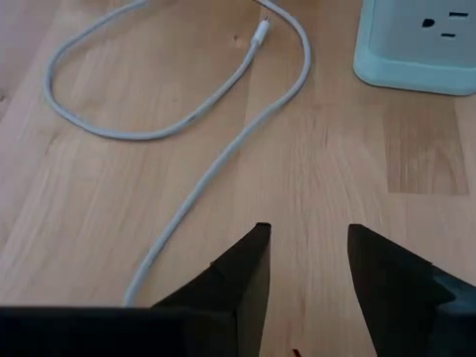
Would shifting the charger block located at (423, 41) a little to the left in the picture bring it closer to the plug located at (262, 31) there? yes
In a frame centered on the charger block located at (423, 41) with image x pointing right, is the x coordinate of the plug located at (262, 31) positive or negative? negative
